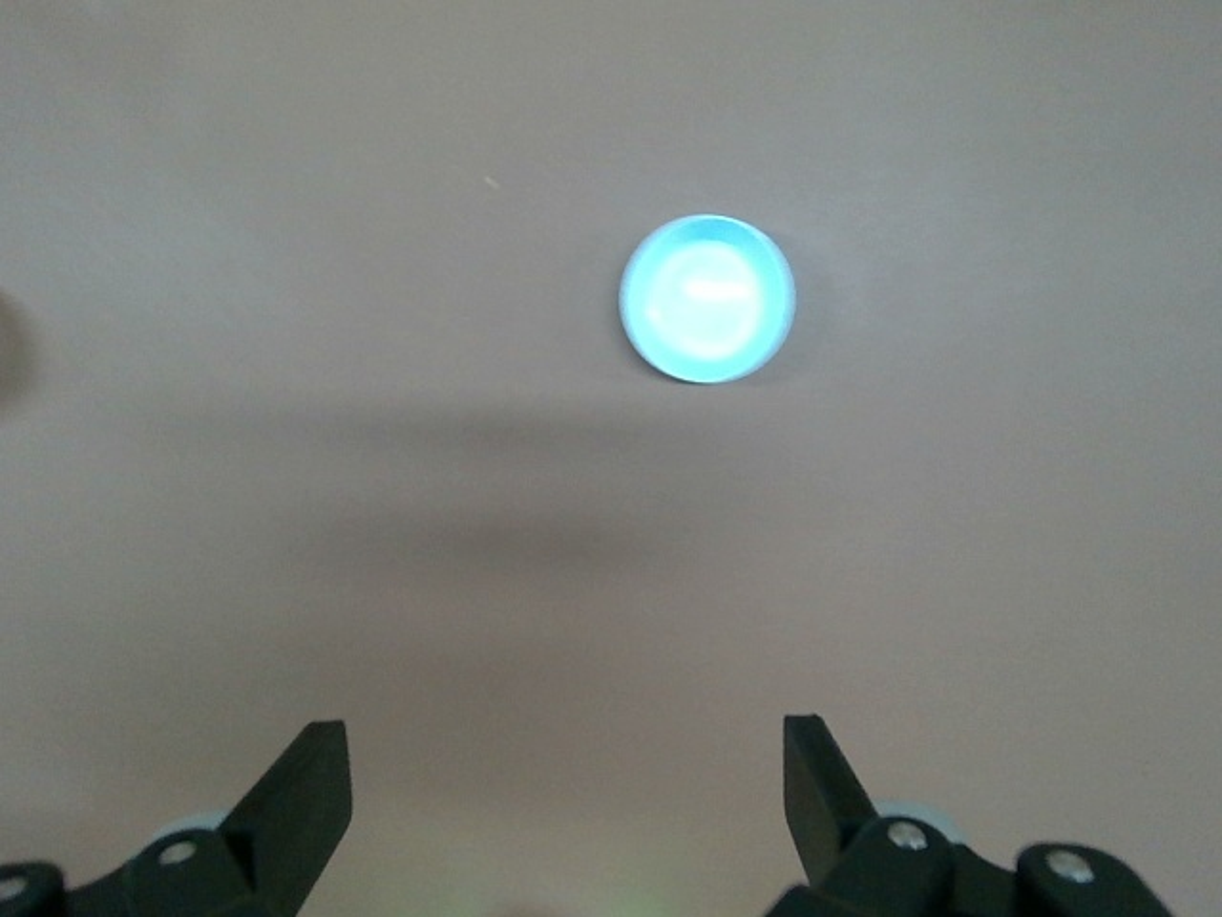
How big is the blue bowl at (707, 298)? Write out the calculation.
Real size ≈ 13.4 cm
Edge pixels: (619, 298), (795, 298)
Size in pixels = 795 - 619 = 176 px
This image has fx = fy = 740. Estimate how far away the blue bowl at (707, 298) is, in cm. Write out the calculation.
Distance from the camera = focal length * real size / size in pixels = 740 * 13.4 / 176 = 56.3 cm
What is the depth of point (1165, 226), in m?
0.55
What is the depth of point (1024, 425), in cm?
57.9
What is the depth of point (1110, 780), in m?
0.63
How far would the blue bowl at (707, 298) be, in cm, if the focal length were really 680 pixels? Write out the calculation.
Distance from the camera = focal length * real size / size in pixels = 680 * 13.4 / 176 = 51.8 cm
